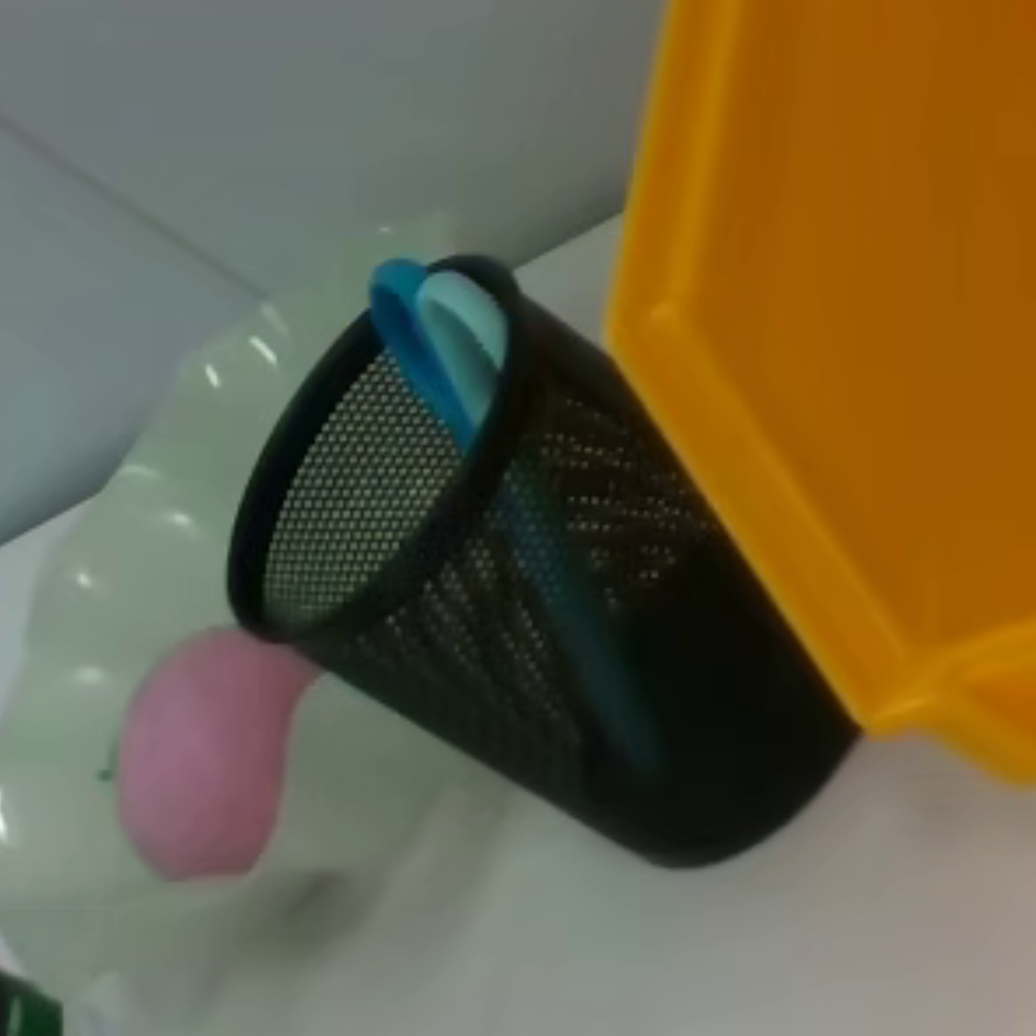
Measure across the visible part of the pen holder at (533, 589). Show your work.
True size ≈ 12.7 cm
Edge pixels: (303, 387), (795, 807)
Size in the image = sqrt((795 - 303)^2 + (807 - 387)^2) = 647 px
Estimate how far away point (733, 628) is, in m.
0.394
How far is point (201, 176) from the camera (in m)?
0.641
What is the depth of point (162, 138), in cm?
63.0
